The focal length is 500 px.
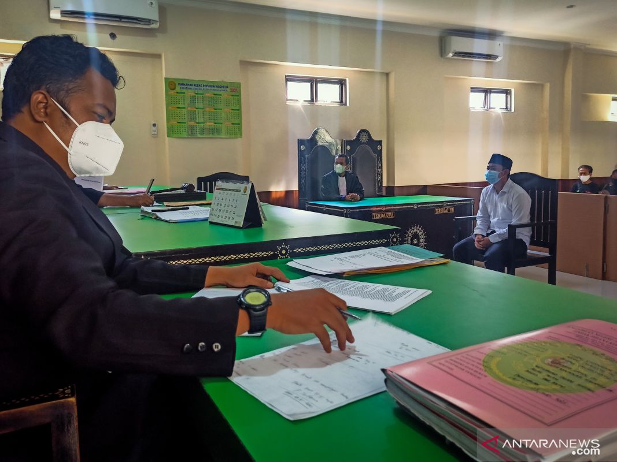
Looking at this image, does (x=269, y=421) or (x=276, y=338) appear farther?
(x=276, y=338)

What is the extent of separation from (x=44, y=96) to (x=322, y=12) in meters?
5.63

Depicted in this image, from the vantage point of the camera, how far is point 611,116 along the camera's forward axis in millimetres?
8383

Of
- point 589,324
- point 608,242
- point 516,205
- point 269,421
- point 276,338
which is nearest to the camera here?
point 269,421

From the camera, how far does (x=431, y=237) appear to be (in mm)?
5179

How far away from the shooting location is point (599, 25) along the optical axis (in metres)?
6.70

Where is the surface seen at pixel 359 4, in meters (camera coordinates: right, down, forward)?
(0.58, -2.58, 5.74)

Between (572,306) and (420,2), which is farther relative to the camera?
(420,2)

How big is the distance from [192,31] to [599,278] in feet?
15.7

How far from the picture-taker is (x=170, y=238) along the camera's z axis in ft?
6.04

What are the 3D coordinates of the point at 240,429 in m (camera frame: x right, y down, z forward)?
(-0.08, 0.23, 0.59)

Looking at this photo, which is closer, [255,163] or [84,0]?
[84,0]

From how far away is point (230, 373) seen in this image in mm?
720

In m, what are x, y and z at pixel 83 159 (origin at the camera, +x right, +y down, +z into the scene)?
(-0.50, -0.16, 1.12)

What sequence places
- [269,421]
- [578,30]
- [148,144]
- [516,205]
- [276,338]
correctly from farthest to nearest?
[578,30] > [148,144] > [516,205] > [276,338] > [269,421]

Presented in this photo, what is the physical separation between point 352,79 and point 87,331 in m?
6.35

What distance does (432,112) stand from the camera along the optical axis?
7.01m

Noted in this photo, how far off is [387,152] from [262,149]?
5.95 ft

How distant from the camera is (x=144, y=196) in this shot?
2924 millimetres

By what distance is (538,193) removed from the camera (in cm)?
357

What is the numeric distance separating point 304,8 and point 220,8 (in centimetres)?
98

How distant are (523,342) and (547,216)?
10.4ft

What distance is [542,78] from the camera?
773cm
